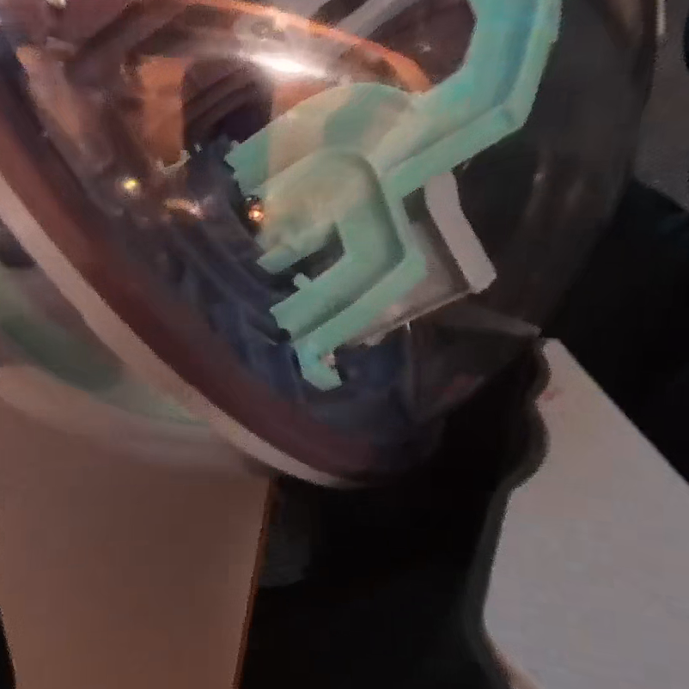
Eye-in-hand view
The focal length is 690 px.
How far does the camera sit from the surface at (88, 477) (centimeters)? approximately 23 cm
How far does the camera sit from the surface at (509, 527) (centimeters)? approximately 9 cm
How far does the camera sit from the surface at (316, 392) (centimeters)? approximately 9 cm
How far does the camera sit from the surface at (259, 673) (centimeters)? approximately 33 cm
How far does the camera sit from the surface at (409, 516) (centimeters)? approximately 42 cm
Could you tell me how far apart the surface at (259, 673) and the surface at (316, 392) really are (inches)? approximately 11 in
